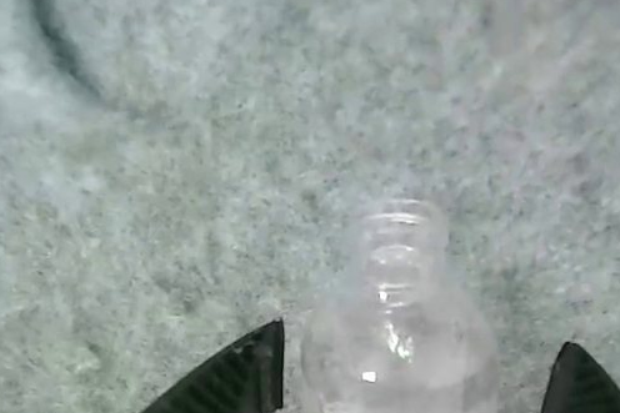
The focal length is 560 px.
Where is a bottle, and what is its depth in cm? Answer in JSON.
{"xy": [399, 351], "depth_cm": 15.0}
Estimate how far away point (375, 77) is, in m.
0.12
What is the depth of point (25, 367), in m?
0.17
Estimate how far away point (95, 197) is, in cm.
14.3
